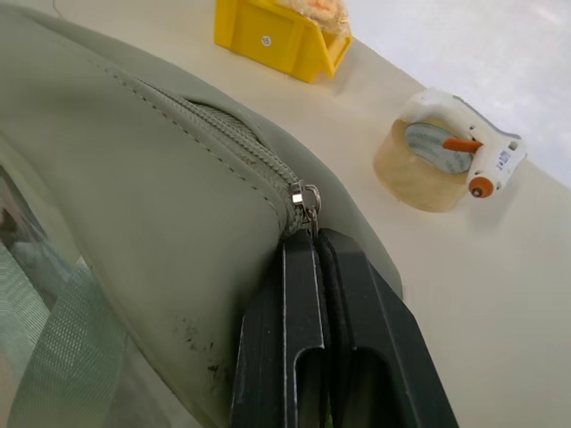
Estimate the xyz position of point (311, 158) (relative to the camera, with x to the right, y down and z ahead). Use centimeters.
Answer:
(1.0, -1.7, 11.1)

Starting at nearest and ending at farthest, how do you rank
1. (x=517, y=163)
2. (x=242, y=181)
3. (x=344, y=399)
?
(x=344, y=399)
(x=242, y=181)
(x=517, y=163)

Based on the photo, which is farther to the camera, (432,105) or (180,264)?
(432,105)

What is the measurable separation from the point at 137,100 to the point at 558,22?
30.52 inches

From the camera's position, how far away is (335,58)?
1.624 feet

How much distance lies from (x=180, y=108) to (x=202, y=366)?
0.228 feet

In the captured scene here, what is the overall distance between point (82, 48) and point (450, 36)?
2.618 ft

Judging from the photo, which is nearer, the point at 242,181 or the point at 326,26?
the point at 242,181

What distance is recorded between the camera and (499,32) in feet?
2.168

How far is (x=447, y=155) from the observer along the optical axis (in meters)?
0.377

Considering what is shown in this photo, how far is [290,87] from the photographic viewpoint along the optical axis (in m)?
0.478

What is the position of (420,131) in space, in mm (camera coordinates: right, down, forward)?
(158, -93, 396)

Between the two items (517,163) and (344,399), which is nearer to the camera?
(344,399)

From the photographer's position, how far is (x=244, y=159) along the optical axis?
9.4 cm

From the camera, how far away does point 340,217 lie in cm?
10.0

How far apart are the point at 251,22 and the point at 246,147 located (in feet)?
1.357

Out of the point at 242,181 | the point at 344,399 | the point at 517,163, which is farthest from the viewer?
the point at 517,163

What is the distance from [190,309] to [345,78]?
524mm

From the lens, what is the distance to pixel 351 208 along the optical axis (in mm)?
108

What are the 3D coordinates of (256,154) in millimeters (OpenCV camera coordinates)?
(-7, -16, 95)

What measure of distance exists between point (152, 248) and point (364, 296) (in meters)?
0.047

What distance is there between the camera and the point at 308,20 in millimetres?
416

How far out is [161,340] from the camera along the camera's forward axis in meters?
0.068
